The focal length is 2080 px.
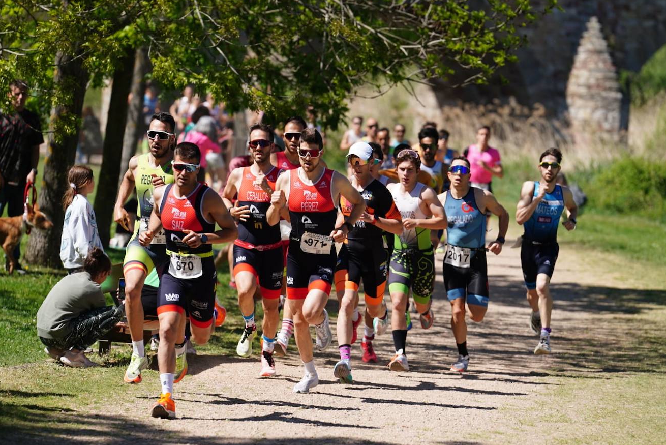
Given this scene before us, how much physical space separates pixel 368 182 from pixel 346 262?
0.76m

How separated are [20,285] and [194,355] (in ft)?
14.7

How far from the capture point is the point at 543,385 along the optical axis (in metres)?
17.9

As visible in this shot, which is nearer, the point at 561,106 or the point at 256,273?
the point at 256,273

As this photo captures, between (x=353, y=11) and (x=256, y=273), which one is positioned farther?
(x=353, y=11)

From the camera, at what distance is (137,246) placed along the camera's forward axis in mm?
16458

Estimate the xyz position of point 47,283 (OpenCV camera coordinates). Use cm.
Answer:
(-317, 67, 2304)

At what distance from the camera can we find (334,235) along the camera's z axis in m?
15.9

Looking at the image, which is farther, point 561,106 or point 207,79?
point 561,106

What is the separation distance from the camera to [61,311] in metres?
16.3

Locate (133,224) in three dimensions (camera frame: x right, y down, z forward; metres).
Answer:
(-2.02, 0.02, 21.04)

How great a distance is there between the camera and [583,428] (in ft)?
48.6

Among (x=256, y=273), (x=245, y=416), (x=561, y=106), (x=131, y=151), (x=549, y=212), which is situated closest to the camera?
(x=245, y=416)

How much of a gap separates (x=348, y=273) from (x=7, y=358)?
3.07 meters

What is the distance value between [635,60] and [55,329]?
53762mm

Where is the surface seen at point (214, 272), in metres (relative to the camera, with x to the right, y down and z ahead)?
(-0.85, 0.36, 14.96)

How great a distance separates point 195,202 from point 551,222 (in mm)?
6939

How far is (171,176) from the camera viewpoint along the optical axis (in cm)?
1705

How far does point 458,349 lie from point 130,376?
4.39 metres

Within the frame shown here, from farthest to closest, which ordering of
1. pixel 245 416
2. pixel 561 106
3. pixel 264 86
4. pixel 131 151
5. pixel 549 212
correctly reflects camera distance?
1. pixel 561 106
2. pixel 131 151
3. pixel 264 86
4. pixel 549 212
5. pixel 245 416

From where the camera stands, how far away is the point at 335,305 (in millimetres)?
25705

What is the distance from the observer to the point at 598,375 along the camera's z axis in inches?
748

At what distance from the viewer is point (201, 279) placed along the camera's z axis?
14683 mm
